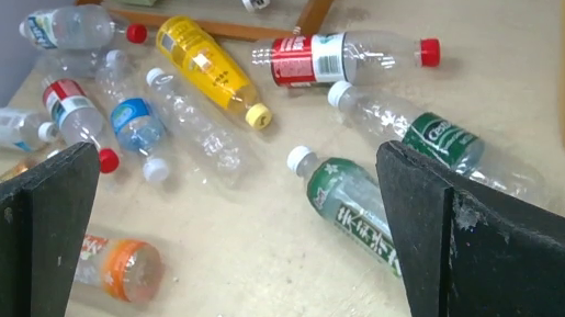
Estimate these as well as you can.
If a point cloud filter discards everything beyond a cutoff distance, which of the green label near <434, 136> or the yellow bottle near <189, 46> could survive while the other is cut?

the green label

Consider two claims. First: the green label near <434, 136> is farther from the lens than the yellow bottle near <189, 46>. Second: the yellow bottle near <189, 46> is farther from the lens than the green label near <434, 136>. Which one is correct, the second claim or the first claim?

the second claim

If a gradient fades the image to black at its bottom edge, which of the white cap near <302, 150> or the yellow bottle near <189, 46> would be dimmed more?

the white cap

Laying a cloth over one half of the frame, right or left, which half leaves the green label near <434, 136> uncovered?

left

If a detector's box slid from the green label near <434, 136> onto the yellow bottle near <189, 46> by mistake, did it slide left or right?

left

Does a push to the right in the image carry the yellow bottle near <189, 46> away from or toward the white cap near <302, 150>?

toward

